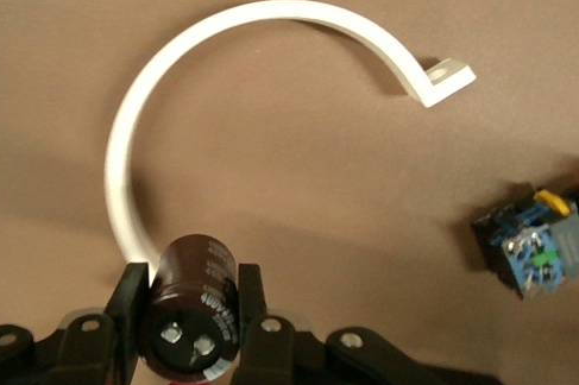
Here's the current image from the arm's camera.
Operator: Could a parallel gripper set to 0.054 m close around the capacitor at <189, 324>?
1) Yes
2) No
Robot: 1
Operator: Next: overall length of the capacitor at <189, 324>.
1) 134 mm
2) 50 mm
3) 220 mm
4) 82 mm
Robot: 2
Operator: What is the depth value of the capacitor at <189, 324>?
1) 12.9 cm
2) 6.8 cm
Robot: 1
